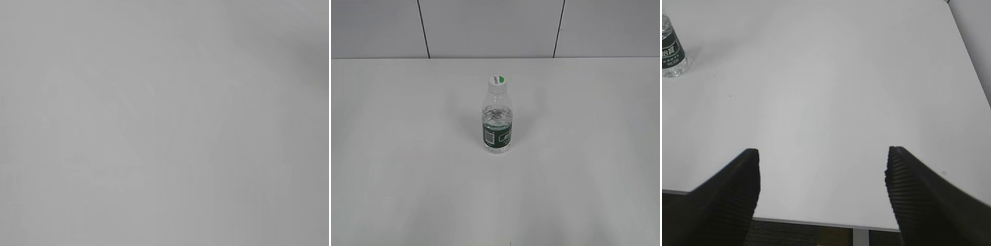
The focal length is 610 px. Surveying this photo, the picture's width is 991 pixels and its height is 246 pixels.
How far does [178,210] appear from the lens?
0.418 meters

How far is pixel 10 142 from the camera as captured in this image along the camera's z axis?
445 millimetres

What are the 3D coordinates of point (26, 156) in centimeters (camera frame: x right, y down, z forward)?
(-10.1, 2.5, 43.8)

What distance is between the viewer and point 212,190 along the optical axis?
43.1 centimetres

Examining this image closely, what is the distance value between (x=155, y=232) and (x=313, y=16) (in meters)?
0.271

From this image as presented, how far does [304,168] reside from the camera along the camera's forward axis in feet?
1.479

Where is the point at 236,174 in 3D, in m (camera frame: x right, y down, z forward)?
(0.050, 0.037, 0.442)

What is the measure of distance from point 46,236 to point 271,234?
14.7 centimetres

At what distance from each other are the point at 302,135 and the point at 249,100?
1.91 inches

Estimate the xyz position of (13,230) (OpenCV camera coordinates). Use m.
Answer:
(-0.100, 0.072, 0.395)

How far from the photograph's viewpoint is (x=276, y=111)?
1.594 ft

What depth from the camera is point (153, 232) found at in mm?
404

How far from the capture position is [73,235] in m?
0.397

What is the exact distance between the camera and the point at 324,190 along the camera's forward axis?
439mm

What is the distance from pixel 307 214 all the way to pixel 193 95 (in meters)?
0.128

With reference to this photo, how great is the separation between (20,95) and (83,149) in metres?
0.076

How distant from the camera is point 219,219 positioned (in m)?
0.416

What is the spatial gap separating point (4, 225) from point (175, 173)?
0.125 m
